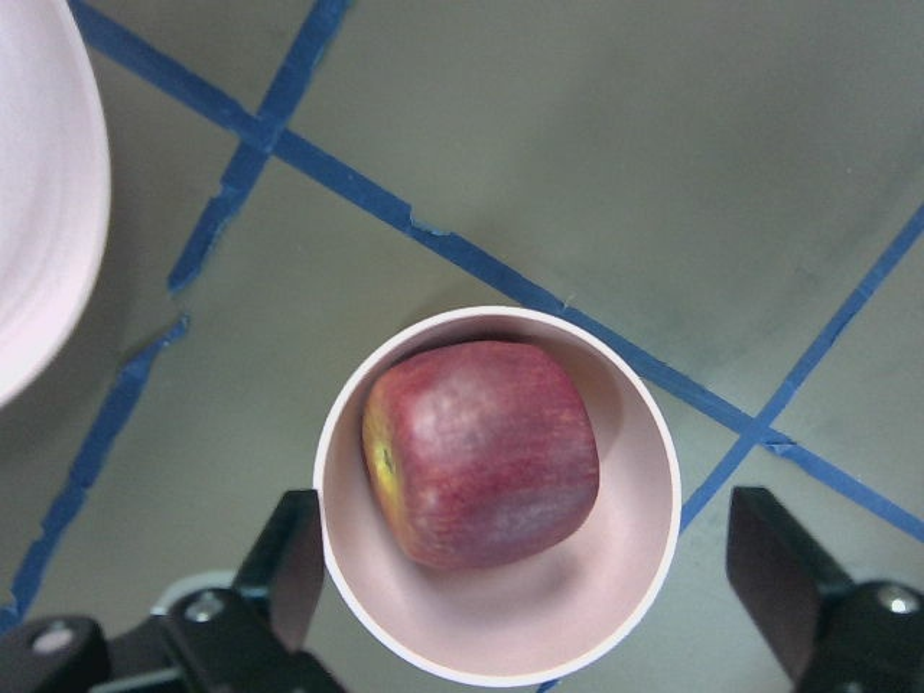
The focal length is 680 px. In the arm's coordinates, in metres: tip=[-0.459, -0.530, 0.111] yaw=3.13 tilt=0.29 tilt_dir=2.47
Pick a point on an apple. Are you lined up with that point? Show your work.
Apple: at (480, 448)
Spot straight below the gripper: (477, 412)
Error right in the picture ~ -0.001 m
Error up in the picture ~ -0.009 m
Picture right, in the arm's axes = (cos(yaw), sin(yaw)) = (cos(3.13), sin(3.13)) = (-1.000, 0.012)
Picture up, in the arm's axes = (-sin(yaw), cos(yaw)) = (-0.012, -1.000)
Move = error right * picture right + error up * picture up = -0.001 * (-1.000, 0.012) + (-0.009) * (-0.012, -1.000) = (0.001, 0.009) m
Target = tip + move = (-0.459, -0.530) + (0.001, 0.009) = (-0.458, -0.521) m
Length of the move = sqrt(0.001**2 + 0.009**2) = 0.009 m
Lined up (within 0.02 m)? 0.009 < 0.02, so yes
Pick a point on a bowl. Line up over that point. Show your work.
Bowl: at (527, 621)
Spot straight below the gripper: (477, 412)
Error right in the picture ~ 0.016 m
Error up in the picture ~ -0.082 m
Picture right, in the arm's axes = (cos(yaw), sin(yaw)) = (cos(3.13), sin(3.13)) = (-1.000, 0.012)
Picture up, in the arm's axes = (-sin(yaw), cos(yaw)) = (-0.012, -1.000)
Move = error right * picture right + error up * picture up = 0.016 * (-1.000, 0.012) + (-0.082) * (-0.012, -1.000) = (-0.015, 0.082) m
Target = tip + move = (-0.459, -0.530) + (-0.015, 0.082) = (-0.474, -0.448) m
Length of the move = sqrt((-0.015)**2 + 0.082**2) = 0.083 m
Lined up before the move (within 0.02 m)? 0.083 >= 0.02, so no
